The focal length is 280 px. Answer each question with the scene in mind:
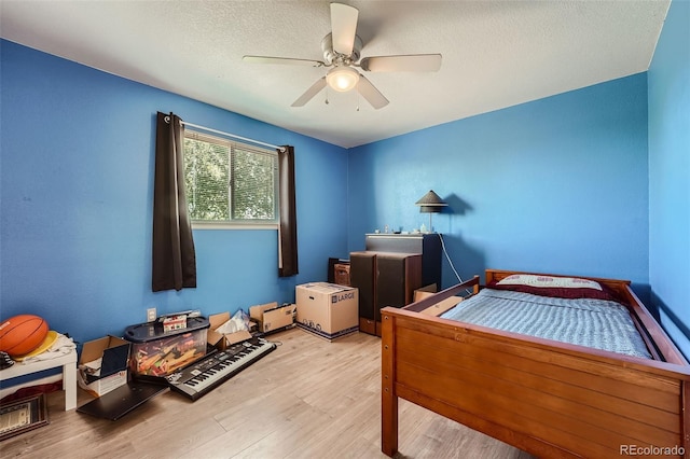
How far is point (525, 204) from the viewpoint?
2.95m

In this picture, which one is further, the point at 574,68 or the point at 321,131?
the point at 321,131

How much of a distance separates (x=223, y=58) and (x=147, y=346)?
2342 millimetres

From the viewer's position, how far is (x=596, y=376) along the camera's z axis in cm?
97

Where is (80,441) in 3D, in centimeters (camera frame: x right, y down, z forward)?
(-152, 121, 160)

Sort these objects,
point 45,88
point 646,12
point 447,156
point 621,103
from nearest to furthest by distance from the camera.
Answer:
1. point 646,12
2. point 45,88
3. point 621,103
4. point 447,156

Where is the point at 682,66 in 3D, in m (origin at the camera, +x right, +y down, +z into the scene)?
(1.78, -0.86, 1.47)

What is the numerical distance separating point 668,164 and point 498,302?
1.38 metres

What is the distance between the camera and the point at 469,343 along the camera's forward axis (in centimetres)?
125

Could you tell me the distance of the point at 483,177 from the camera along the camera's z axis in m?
3.23

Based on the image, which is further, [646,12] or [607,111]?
[607,111]

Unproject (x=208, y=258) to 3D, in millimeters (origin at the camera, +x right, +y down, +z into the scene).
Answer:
(-1449, 304, 2961)

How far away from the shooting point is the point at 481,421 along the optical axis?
4.01 ft

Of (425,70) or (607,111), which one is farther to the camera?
(607,111)

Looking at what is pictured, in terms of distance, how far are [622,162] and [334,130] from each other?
9.83 feet

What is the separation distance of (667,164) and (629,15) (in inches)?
37.7

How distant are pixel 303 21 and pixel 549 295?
285 cm

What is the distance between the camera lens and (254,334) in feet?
10.2

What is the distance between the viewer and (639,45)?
2000mm

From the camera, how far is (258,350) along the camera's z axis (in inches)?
105

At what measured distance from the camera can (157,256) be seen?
2.56 m

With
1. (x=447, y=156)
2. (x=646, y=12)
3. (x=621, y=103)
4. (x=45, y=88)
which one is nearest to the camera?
(x=646, y=12)

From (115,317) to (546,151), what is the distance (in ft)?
14.1
